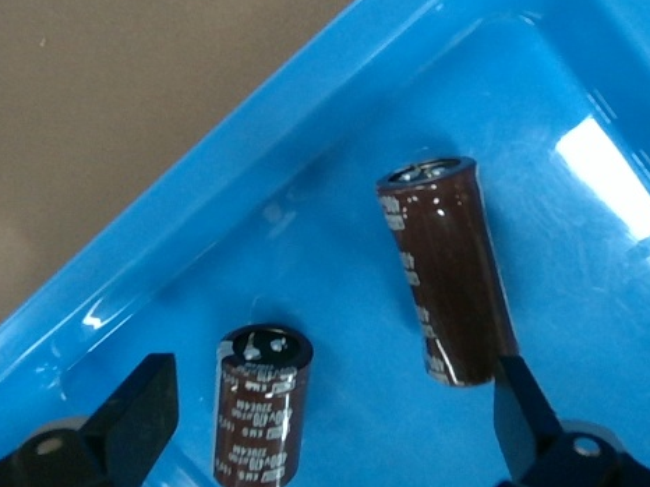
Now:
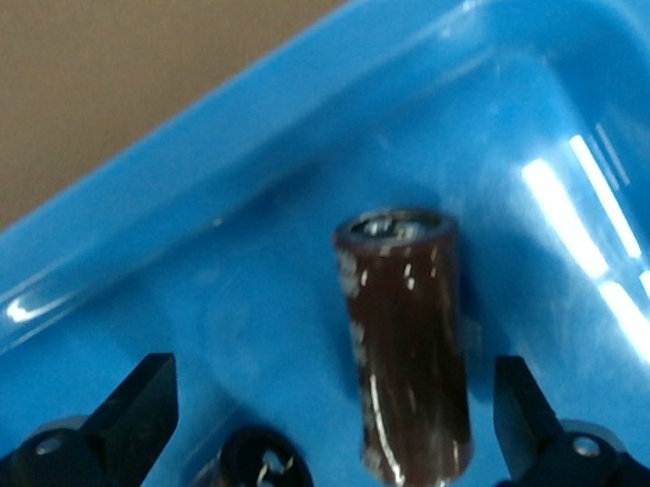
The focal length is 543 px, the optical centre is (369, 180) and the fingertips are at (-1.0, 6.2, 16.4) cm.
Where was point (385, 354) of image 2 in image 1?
[432, 273]
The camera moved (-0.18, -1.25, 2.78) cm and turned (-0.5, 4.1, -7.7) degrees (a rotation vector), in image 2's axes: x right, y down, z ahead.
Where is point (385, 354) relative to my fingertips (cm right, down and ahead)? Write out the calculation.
Same point in image 1: (432, 273)
Lens distortion: small
Corrected for the turn = (432, 273) rotated by (0.5, -4.1, 7.7) degrees = (380, 273)
Parallax in y = 273 - 354 = -81 px
Pixels from centre = 273 - 180 = 93 px
Depth = (focal length · move down - pixels from centre · move ahead) / parallax = (543 · (-1.25) - 93 · 2.78) / (-81) = (-678.75 - 258.54) / (-81) = -937.29 / (-81) = 11.6 cm
Right of the camera = (x - centre x) · depth / focal length = (385 - 369) · 11.6 / 543 = 0.3 cm
Down from the camera = (y - centre y) · depth / focal length = (354 - 180) · 11.6 / 543 = 3.7 cm
Offset = (right, down, depth) - fingertips = (0.3, 3.7, 11.6) - (-1.0, 6.2, 16.4) = (1.3, -2.5, -4.8) cm
Is that point where the fingertips would close? no
